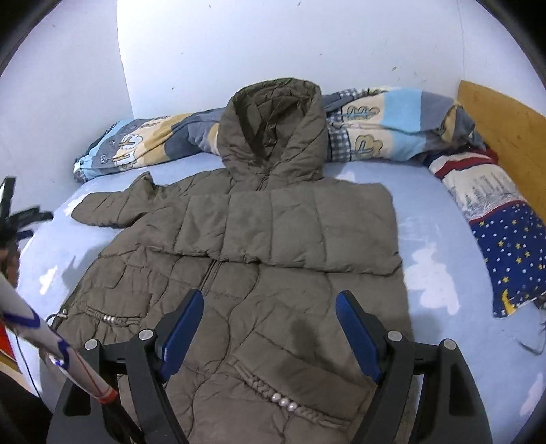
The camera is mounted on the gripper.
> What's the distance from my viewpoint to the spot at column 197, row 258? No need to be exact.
roughly 11 inches
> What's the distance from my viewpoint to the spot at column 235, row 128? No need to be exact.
roughly 17 inches
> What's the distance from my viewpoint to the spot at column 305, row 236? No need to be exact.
roughly 11 inches
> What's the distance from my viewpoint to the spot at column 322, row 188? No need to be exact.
roughly 14 inches
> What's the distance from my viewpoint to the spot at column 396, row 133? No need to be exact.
roughly 18 inches
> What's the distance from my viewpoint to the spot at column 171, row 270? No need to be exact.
roughly 10 inches
